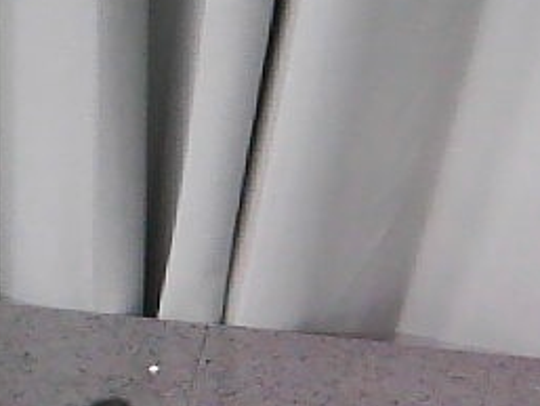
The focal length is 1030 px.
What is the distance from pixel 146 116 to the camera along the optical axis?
0.626 m

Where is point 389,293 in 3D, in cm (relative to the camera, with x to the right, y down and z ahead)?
(8.2, 6.2, 70.6)

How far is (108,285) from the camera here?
0.677 meters

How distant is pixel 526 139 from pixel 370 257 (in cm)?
13.3

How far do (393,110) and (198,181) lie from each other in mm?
124

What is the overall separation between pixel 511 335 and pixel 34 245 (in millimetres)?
314

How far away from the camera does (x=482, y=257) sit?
0.668 meters

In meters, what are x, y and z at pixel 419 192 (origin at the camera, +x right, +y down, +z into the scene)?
(0.096, -0.007, 0.662)

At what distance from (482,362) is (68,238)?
0.898 ft

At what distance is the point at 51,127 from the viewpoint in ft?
2.048

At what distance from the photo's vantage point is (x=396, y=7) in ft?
1.900

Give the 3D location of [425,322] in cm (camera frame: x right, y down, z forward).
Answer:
(10.7, 8.4, 71.3)

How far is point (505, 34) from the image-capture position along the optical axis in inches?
23.49

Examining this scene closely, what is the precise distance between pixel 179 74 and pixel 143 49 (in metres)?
0.025

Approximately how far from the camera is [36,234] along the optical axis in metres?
0.673

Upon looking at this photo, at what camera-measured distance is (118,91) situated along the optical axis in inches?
23.67

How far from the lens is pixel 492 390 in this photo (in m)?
0.649
